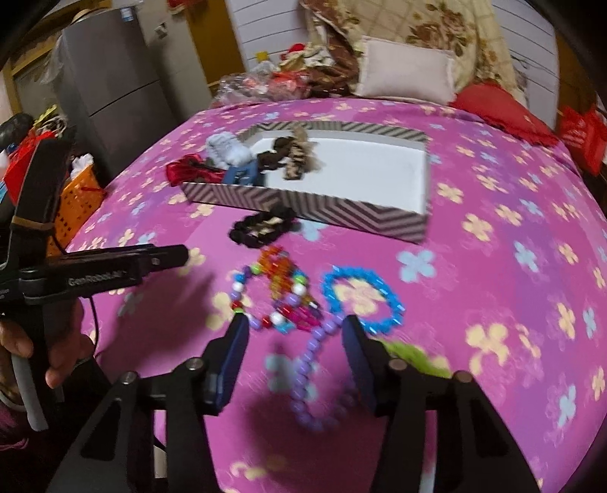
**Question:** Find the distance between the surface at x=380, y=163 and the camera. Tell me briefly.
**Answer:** Around 29.7 centimetres.

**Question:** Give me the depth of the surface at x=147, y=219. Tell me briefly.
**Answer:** 33.6 centimetres, roughly.

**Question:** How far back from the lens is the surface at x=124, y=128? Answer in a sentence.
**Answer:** It's about 91.6 centimetres away.

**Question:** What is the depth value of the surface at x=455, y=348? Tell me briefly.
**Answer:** Close to 13.0 centimetres.

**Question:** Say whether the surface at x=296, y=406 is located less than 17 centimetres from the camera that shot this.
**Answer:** yes

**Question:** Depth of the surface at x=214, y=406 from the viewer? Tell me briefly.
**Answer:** 6.3 centimetres from the camera.

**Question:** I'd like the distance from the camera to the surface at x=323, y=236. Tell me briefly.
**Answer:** Close to 22.7 centimetres.

